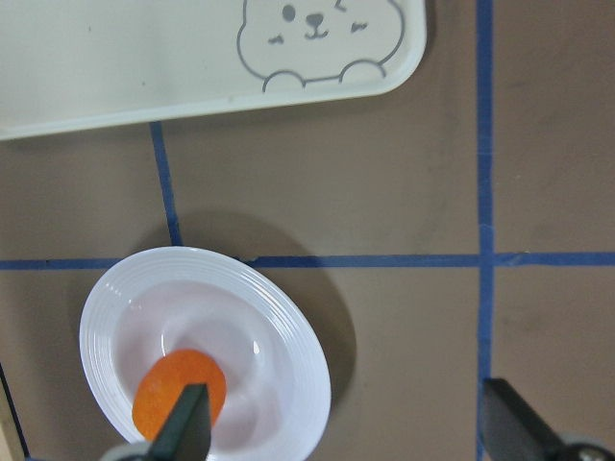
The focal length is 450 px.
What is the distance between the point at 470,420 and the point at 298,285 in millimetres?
177

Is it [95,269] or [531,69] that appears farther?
[95,269]

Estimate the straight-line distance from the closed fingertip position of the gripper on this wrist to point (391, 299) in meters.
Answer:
0.20

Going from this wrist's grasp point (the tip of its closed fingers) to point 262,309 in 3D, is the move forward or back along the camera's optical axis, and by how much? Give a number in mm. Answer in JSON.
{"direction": "forward", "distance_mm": 181}

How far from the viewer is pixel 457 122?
0.30 meters

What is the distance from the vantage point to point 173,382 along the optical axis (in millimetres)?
349

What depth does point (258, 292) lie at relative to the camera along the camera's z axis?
335mm

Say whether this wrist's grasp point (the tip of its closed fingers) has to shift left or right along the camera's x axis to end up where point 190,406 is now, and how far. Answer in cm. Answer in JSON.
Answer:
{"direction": "left", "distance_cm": 4.6}

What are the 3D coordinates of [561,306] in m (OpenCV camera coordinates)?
(0.181, 0.055, 0.319)

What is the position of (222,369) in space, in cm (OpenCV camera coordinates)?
(-7.8, 12.4, 40.0)

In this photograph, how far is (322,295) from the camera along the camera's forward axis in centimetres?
36.1

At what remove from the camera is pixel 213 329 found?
0.39 metres

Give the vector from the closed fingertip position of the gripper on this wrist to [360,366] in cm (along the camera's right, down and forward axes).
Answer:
(3.1, 5.5, 21.1)

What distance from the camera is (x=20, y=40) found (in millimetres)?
355

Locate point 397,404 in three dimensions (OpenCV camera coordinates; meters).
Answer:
(0.073, 0.146, 0.374)

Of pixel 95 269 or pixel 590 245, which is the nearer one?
pixel 590 245

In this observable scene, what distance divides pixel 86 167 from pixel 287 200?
177mm

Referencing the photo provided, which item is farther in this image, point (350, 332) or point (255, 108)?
point (350, 332)

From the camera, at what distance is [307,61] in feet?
1.02

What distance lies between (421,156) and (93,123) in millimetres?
258

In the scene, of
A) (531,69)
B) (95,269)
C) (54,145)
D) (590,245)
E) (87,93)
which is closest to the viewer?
(531,69)

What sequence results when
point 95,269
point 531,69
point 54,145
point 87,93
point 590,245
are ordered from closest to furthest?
point 531,69 < point 590,245 < point 87,93 < point 54,145 < point 95,269

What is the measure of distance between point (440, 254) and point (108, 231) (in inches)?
11.05

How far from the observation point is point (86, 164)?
377 mm

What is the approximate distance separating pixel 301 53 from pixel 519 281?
0.735 feet

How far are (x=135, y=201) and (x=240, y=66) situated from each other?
0.478 ft

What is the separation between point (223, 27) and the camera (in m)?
0.32
